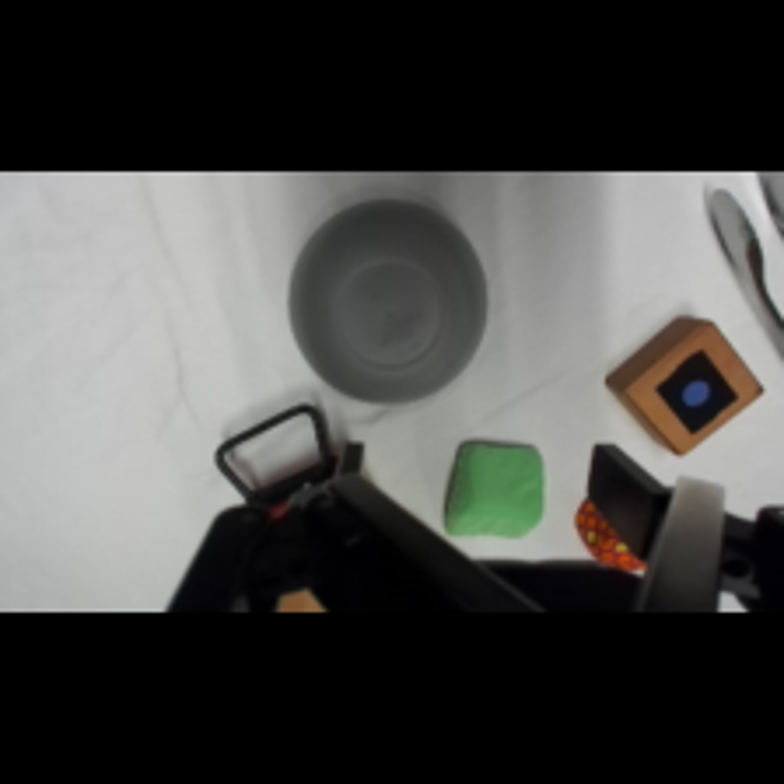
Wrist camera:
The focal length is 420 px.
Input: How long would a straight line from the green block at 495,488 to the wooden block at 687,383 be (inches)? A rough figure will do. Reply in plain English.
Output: Going straight from the green block at 495,488 to the wooden block at 687,383 covers 7 inches.
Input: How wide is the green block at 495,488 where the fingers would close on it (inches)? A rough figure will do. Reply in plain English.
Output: The green block at 495,488 has a width of 3 inches.
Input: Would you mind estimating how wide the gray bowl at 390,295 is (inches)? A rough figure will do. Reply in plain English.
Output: Width-wise, the gray bowl at 390,295 comes in at 6 inches.
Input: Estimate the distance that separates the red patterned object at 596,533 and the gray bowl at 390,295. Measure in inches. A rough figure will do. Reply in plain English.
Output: Measured point to point, the red patterned object at 596,533 and the gray bowl at 390,295 are 12 inches apart.
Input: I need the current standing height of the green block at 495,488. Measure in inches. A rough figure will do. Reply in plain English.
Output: As it sits, the green block at 495,488 is 2 inches tall.
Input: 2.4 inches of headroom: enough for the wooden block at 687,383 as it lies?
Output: yes
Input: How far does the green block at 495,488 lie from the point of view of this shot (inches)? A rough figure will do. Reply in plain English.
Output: The green block at 495,488 sits 15 inches from the camera.
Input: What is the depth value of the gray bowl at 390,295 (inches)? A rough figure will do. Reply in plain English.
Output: The gray bowl at 390,295 has a depth from the camera of 12 inches.
